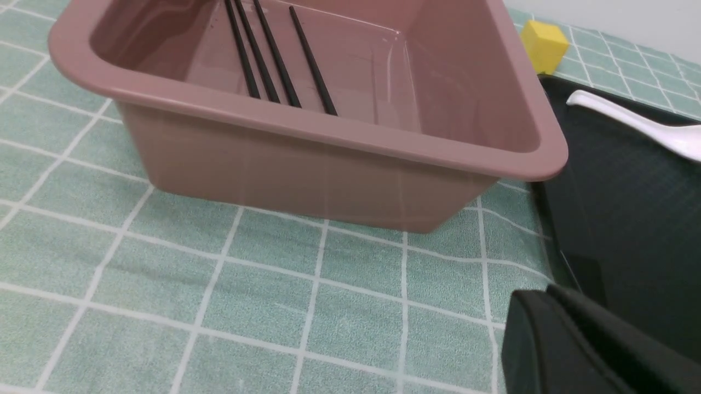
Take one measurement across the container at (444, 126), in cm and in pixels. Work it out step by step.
True span: about 19.7 cm
Edge pixels: (122, 116), (553, 116)
Apparent span = 553 - 122 = 431 px
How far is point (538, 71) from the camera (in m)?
0.470
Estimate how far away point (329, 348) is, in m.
0.221
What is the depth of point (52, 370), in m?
0.184
